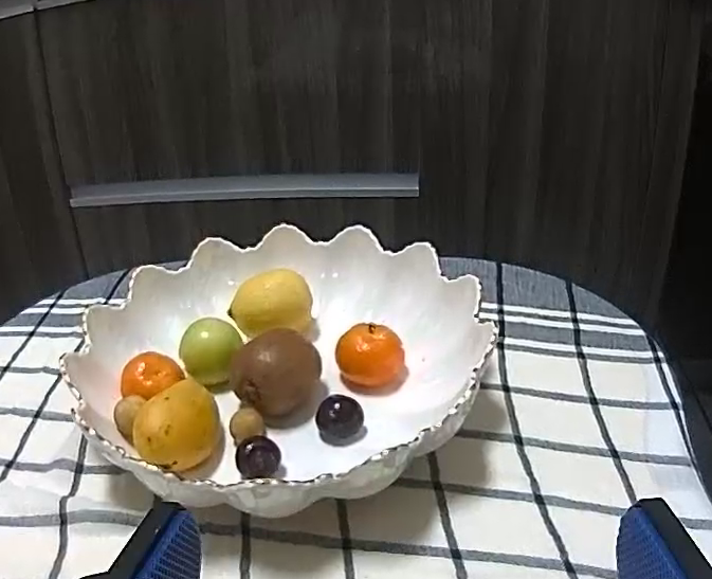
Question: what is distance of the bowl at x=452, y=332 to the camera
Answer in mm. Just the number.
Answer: 445

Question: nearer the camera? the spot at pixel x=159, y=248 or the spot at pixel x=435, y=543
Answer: spot at pixel x=435, y=543

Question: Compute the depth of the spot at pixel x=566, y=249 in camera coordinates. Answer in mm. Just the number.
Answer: 1004

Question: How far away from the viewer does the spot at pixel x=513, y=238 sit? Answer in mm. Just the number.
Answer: 1003

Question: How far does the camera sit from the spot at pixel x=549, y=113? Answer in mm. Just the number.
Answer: 897

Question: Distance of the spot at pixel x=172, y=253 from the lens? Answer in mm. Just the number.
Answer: 1073

